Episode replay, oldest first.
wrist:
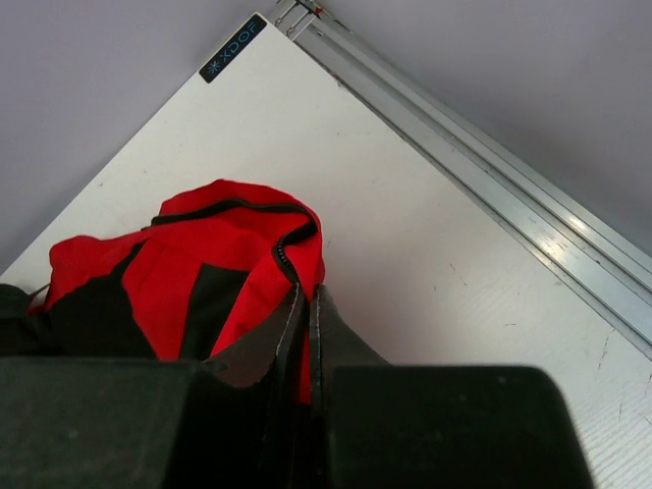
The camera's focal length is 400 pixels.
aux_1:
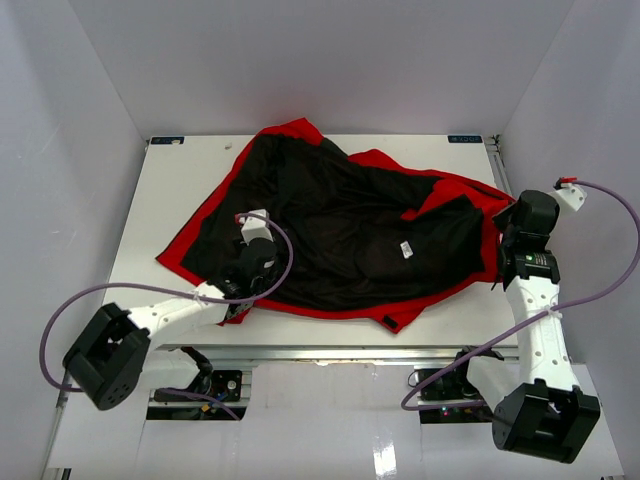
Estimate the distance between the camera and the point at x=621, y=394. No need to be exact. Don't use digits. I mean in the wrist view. twenty-eight centimetres
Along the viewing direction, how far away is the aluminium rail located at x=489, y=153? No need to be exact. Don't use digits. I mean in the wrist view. thirty-seven centimetres
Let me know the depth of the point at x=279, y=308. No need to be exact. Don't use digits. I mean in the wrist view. twelve centimetres
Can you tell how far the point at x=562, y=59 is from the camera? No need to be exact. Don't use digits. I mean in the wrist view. twenty-four centimetres
